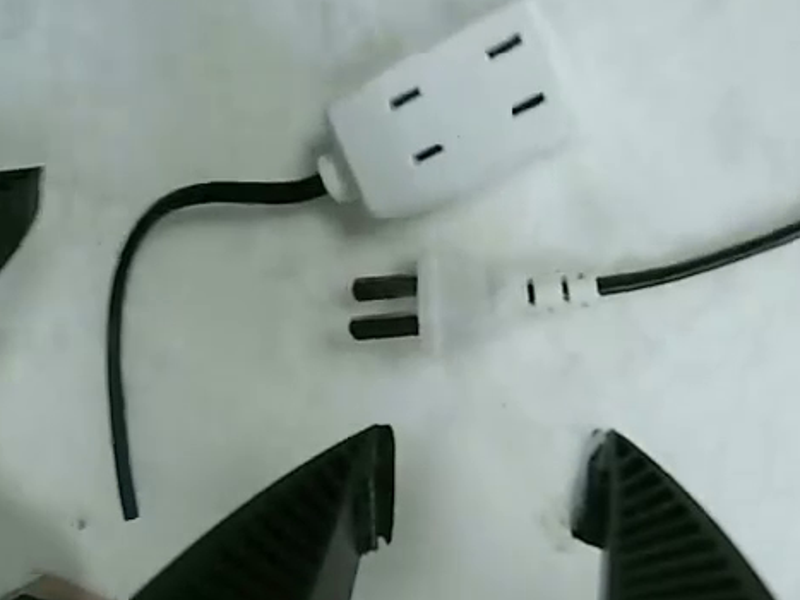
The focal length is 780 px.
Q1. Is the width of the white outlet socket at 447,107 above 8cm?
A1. Nope.

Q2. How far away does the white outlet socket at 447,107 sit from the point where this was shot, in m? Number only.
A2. 0.167

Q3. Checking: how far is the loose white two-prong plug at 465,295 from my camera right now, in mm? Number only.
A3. 184

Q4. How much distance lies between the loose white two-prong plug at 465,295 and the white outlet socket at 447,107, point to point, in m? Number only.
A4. 0.043

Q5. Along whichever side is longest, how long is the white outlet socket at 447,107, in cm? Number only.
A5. 5.0

